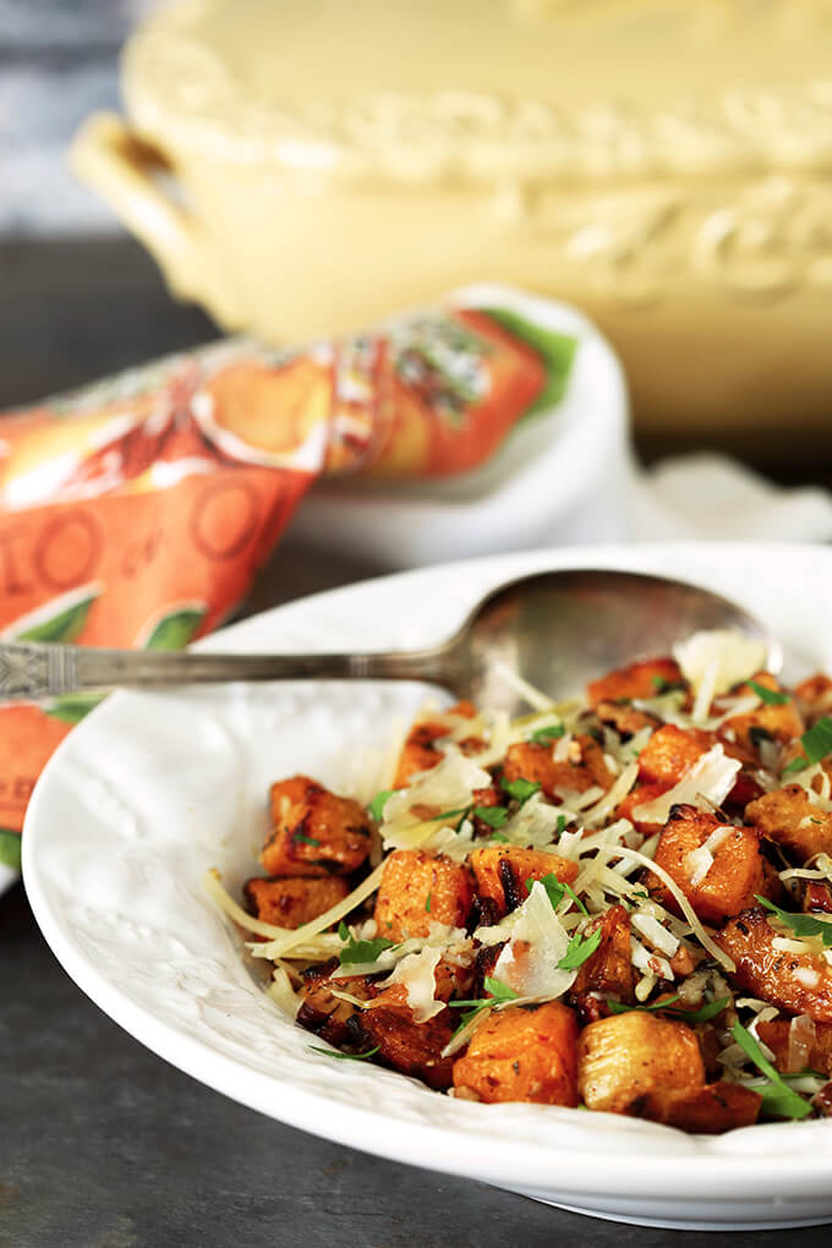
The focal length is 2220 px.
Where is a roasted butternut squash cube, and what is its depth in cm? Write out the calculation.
Location: (523, 1056)
Endpoints: (454, 1076), (576, 1040)
Apparent size = √((576 − 454)² + (1076 − 1040)²) = 127 px
True size ≈ 1.9 cm
Depth = focal length × true size / apparent size = 2220 × 1.9 / 127 = 33.2 cm
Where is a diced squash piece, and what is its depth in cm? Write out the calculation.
Location: (722, 871)
Endpoints: (661, 835), (766, 893)
Apparent size = √((766 − 661)² + (893 − 835)²) = 120 px
True size ≈ 2.0 cm
Depth = focal length × true size / apparent size = 2220 × 2.0 / 120 = 37.0 cm
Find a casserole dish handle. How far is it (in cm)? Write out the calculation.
Location: (148, 207)
Endpoints: (86, 120), (234, 327)
Apparent size = √((234 − 86)² + (327 − 120)²) = 254 px
True size ≈ 7.4 cm
Depth = focal length × true size / apparent size = 2220 × 7.4 / 254 = 64.7 cm
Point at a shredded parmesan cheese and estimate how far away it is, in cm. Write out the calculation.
Location: (694, 787)
Endpoints: (639, 820), (738, 760)
Apparent size = √((738 − 639)² + (820 − 760)²) = 116 px
True size ≈ 2.0 cm
Depth = focal length × true size / apparent size = 2220 × 2.0 / 116 = 38.3 cm
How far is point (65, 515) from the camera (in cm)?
53.1
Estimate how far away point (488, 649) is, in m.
0.465
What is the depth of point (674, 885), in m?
0.368
